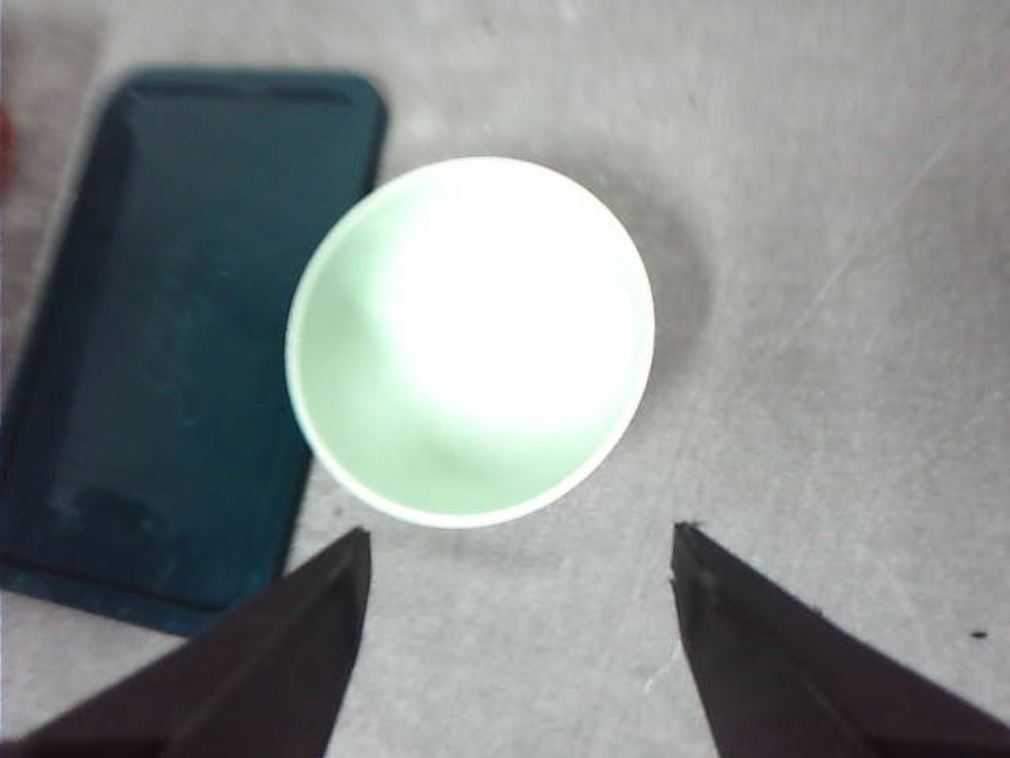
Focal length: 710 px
Query: Is the width of the green bowl near (471,324) above 59mm? Answer yes or no.
Result: yes
Query: What distance separates the green bowl near (471,324) from the camera, in mm? Just the number.
Result: 316
